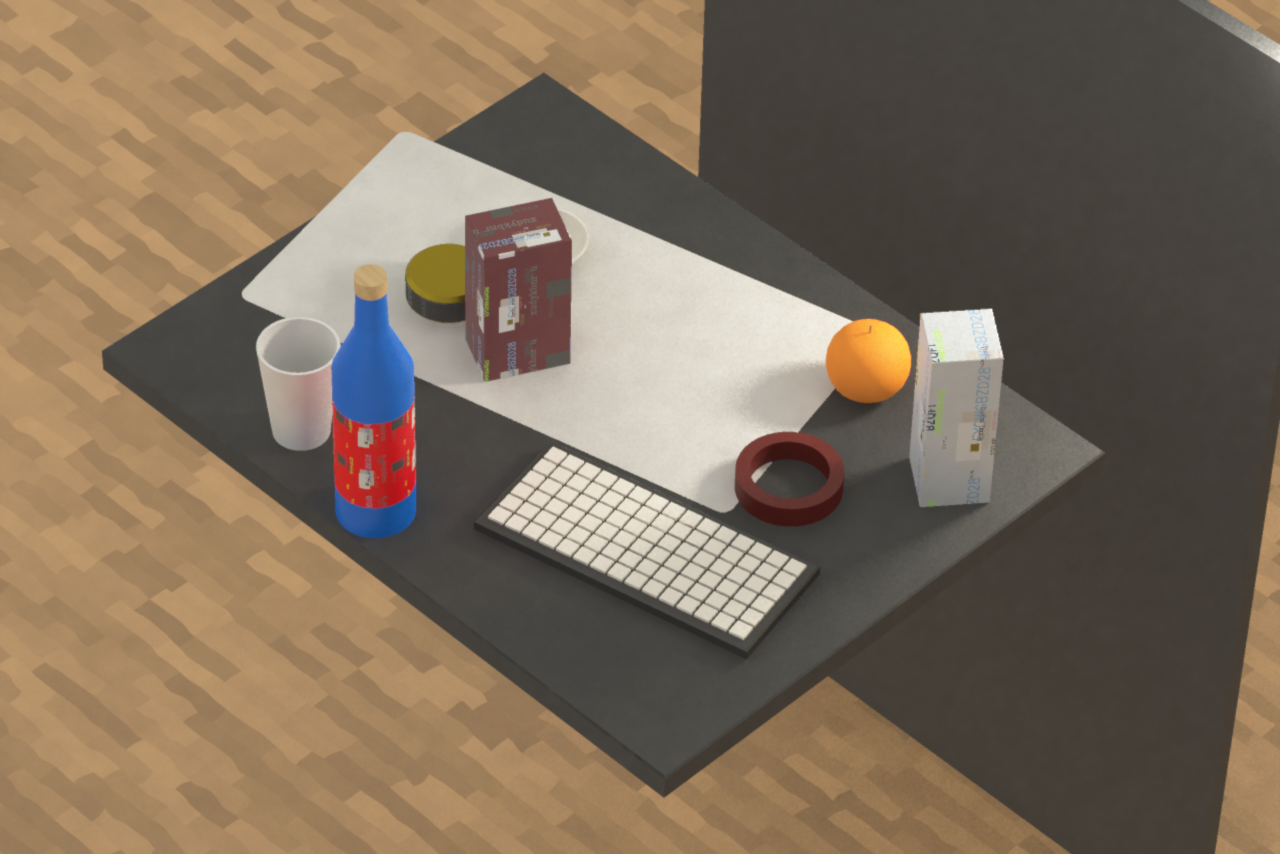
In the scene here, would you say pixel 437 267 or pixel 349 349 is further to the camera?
pixel 437 267

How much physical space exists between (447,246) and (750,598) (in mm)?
540

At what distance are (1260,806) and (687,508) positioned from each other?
1255 millimetres

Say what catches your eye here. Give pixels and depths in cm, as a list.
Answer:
- box [955, 407]: 480.1 cm
- bottle [373, 418]: 473.7 cm

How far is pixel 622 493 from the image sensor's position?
4.872m

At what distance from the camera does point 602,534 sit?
4833 mm

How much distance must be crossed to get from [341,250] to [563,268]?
0.302 metres

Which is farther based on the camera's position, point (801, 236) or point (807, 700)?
point (807, 700)

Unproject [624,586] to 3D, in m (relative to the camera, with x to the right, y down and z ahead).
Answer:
(-0.014, 0.148, 4.790)

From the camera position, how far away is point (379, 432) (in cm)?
475.0

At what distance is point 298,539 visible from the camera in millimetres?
6141

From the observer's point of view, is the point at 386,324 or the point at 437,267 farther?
the point at 437,267

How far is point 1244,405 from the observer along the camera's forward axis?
5.173 meters

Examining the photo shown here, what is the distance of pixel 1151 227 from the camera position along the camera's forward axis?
513.8 cm

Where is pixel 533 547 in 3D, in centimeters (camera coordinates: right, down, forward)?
(-9.9, 11.2, 482.4)

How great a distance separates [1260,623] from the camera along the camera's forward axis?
607.4 centimetres

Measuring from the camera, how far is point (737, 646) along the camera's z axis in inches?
186.64

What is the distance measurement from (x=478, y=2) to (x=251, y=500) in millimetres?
964
